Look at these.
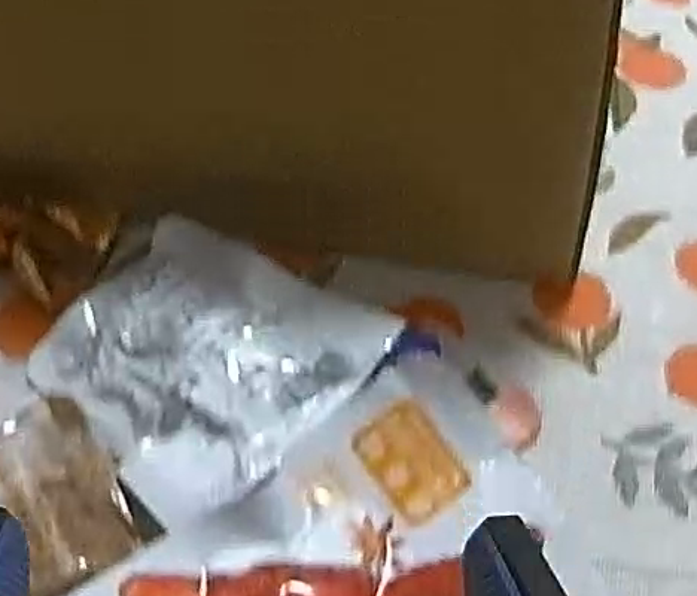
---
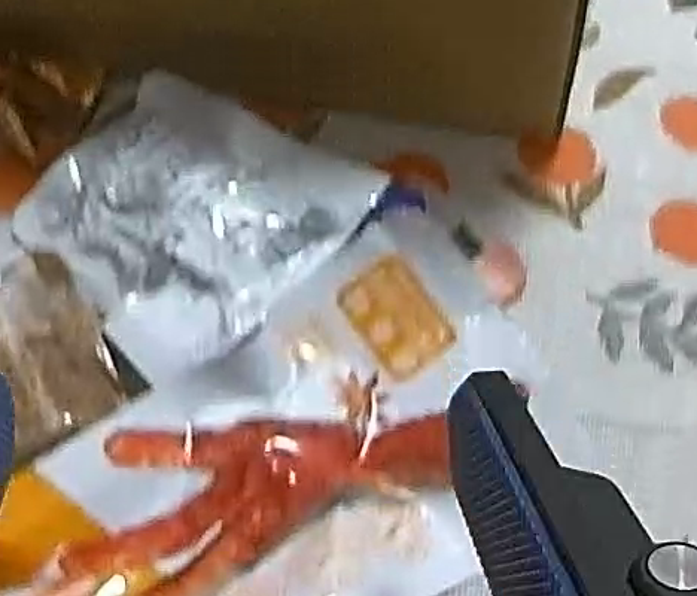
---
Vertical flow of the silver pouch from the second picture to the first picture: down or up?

down

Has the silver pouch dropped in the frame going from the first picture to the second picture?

no

